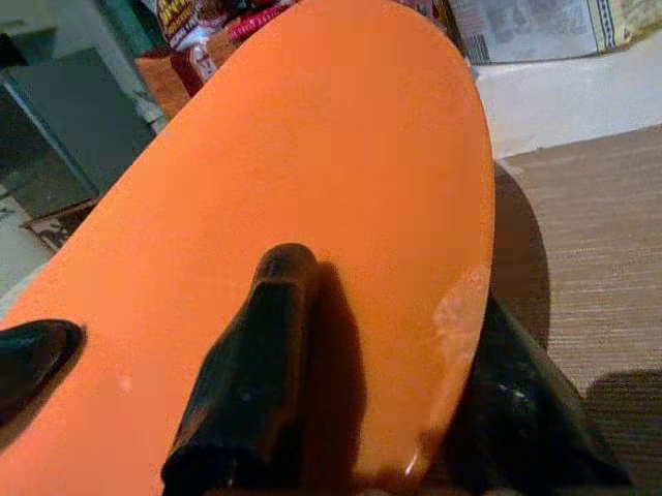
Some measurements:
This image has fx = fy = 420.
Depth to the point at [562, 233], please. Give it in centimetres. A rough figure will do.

Roughly 13 cm.

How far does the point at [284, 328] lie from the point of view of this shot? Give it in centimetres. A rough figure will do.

Roughly 7 cm from the viewpoint.

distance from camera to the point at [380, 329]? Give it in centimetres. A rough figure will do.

The camera is 8 cm from the point at [380, 329].

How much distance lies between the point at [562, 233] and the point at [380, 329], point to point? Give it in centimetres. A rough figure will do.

Close to 9 cm.

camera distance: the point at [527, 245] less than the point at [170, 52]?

Yes

